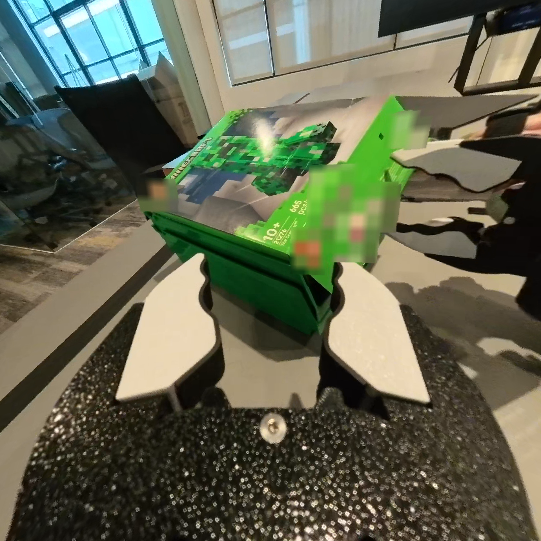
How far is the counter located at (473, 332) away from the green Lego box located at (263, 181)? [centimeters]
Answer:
28.4 cm.
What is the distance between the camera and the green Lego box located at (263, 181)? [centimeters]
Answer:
25.1 cm.
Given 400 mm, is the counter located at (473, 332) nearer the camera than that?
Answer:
Yes.
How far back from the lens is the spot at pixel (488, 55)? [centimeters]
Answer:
233.3 cm.
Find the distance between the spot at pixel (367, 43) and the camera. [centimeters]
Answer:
274.5 cm.
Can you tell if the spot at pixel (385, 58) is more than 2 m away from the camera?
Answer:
Yes.
